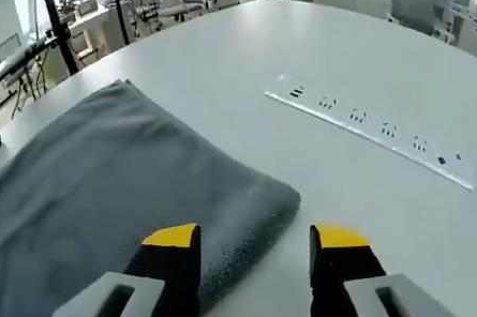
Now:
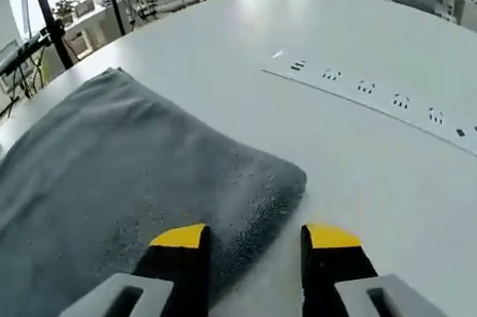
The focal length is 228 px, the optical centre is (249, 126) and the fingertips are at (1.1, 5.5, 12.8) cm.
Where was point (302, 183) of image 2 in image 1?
[297, 202]
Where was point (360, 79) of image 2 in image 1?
[353, 108]
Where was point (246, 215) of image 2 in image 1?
[246, 228]
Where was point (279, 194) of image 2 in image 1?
[276, 210]
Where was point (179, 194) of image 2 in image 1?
[187, 209]
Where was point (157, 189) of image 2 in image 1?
[168, 204]
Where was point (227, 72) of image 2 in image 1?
[232, 94]
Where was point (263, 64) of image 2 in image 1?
[264, 88]
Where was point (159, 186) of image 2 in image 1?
[170, 202]
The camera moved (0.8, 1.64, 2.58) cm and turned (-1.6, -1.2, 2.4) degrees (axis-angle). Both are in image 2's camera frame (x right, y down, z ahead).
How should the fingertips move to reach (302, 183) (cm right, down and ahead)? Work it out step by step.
In image 1: (297, 202)
Lens distortion: too large to triangulate
Estimated depth ≈ 14.2 cm
Right of the camera ≈ 3.5 cm
Down from the camera ≈ 3.7 cm
Offset = (right, down, depth) - fingertips = (3.5, 3.7, 14.2) - (1.1, 5.5, 12.8) = (2.4, -1.8, 1.4) cm
Between the fingers? maybe
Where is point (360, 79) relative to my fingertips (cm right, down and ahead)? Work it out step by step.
In image 1: (353, 108)
Lens distortion: too large to triangulate
Estimated depth ≈ 23.2 cm
Right of the camera ≈ 12.6 cm
Down from the camera ≈ -5.3 cm
Offset = (right, down, depth) - fingertips = (12.6, -5.3, 23.2) - (1.1, 5.5, 12.8) = (11.5, -10.8, 10.4) cm
Between the fingers? no
